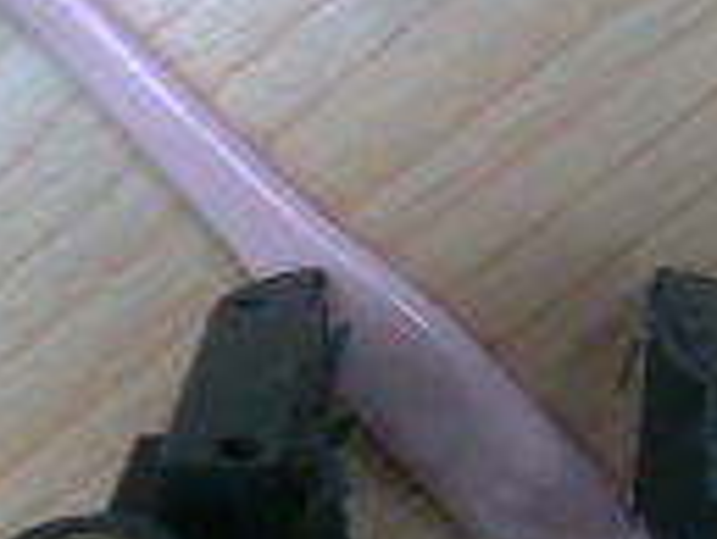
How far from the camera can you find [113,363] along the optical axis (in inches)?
4.47

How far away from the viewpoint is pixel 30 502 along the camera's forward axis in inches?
4.59

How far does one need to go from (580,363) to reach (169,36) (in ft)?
0.153

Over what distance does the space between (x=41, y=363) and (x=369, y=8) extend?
1.75 inches

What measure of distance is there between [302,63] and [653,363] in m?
0.040

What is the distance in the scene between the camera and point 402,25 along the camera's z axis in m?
0.106

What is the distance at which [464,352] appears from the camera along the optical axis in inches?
4.35

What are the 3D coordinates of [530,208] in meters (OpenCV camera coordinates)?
(0.015, -0.005, 0.108)

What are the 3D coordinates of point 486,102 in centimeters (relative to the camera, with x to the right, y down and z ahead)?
(1.1, -1.4, 10.7)

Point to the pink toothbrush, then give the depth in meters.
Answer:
(458, 413), 0.111 meters

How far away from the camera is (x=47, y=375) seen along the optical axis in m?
0.114

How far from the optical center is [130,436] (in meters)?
0.114

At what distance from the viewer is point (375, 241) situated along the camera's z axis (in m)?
0.110

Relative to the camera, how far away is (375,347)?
0.111 meters
